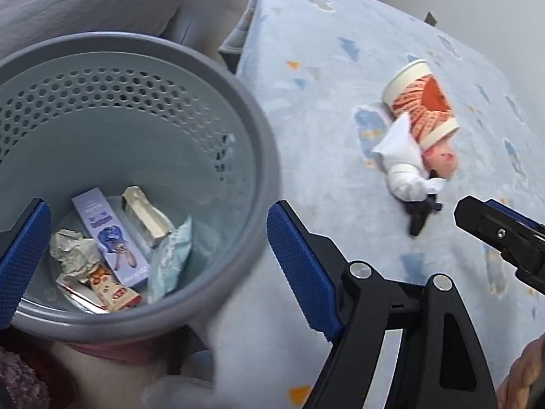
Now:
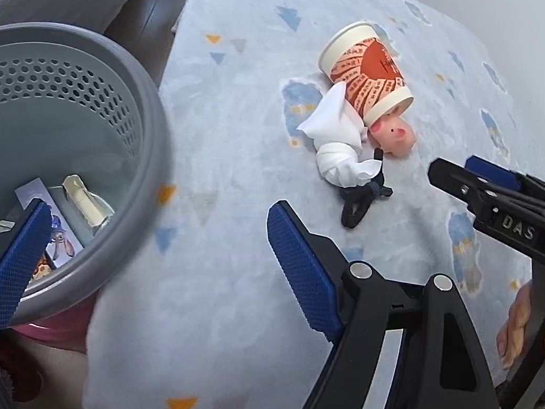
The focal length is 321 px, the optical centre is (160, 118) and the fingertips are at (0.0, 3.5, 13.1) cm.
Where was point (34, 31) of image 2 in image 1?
[124, 41]
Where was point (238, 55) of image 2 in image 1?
[315, 81]
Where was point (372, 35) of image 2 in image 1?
[428, 72]
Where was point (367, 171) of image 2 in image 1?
[435, 187]
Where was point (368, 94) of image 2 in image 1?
[425, 123]
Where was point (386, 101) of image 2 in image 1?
[440, 130]
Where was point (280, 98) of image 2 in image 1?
[354, 124]
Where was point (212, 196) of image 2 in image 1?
[313, 208]
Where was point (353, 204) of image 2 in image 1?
[418, 216]
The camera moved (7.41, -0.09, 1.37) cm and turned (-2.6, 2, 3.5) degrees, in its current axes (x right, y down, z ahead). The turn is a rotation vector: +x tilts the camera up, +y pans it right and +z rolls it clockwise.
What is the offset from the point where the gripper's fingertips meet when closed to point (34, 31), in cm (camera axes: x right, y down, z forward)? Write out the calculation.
Same point in image 1: (124, 41)
Lens distortion: too large to triangulate
Depth ≈ 28.5 cm
Right of the camera ≈ -12.2 cm
Down from the camera ≈ -8.4 cm
From the fingertips = (right, down, depth) − fingertips = (-12.2, -8.4, 28.5) − (0.0, 3.5, 13.1) = (-12.2, -11.9, 15.4) cm
Between the fingers? no
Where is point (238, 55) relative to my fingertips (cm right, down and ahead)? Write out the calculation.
Same point in image 1: (315, 81)
Lens distortion: too large to triangulate
Depth ≈ 29.9 cm
Right of the camera ≈ 7.5 cm
Down from the camera ≈ -6.1 cm
From the fingertips = (right, down, depth) − fingertips = (7.5, -6.1, 29.9) − (0.0, 3.5, 13.1) = (7.5, -9.6, 16.8) cm
Between the fingers? no
